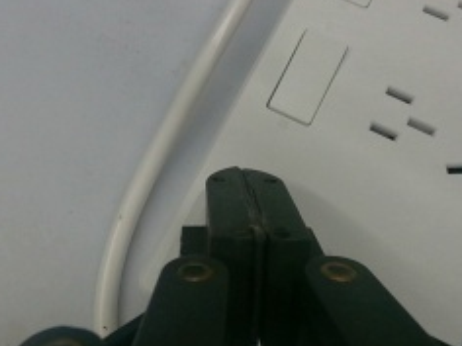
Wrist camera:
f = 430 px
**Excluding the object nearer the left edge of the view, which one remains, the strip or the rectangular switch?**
the strip

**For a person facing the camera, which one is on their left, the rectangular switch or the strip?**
the strip

